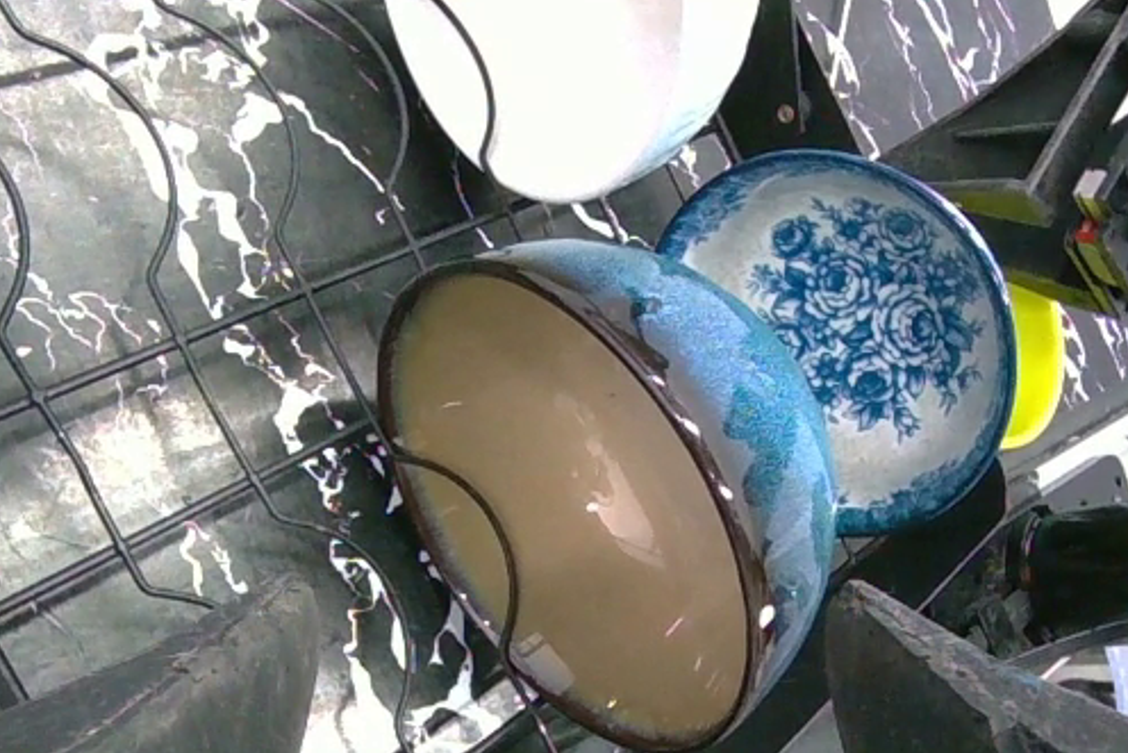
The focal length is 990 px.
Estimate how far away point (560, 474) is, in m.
0.250
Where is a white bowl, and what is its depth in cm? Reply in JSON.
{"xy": [599, 19], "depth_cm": 27.0}
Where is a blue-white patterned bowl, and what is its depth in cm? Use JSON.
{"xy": [813, 230], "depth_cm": 31.8}
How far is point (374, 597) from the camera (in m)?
0.273
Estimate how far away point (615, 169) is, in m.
0.253
